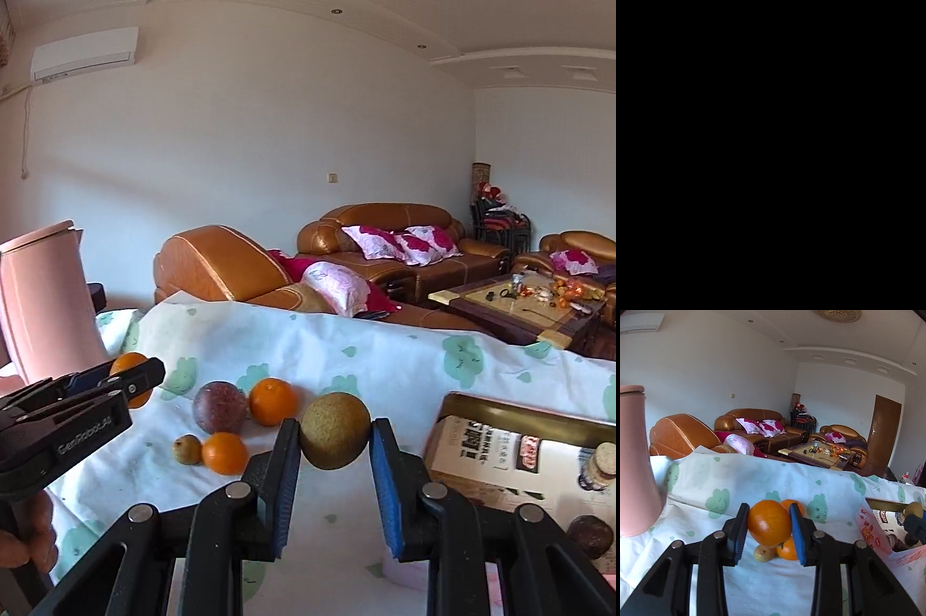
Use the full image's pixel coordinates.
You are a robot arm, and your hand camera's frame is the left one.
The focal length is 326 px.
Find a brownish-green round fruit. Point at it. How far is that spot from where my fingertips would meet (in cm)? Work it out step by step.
Where the fingertips would meet: pixel (334, 434), depth: about 12.9 cm
Brownish-green round fruit: pixel (335, 437), depth: about 11.3 cm
Forward = object depth - fingertip depth = 11.3 - 12.9 = -1.6 cm
Right of the fingertips: about 0.0 cm
Down from the fingertips: about -0.3 cm
Straight-line distance = sqrt(forward^2 + right^2 + down^2) = sqrt((-1.6)^2 + 0.0^2 + (-0.3)^2) = 1.6 cm
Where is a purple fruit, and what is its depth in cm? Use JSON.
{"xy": [219, 407], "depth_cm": 26.1}
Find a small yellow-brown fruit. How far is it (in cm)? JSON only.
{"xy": [186, 448], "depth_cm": 23.7}
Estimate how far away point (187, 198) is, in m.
2.023
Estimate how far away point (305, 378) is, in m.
0.324
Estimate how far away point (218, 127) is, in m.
1.931
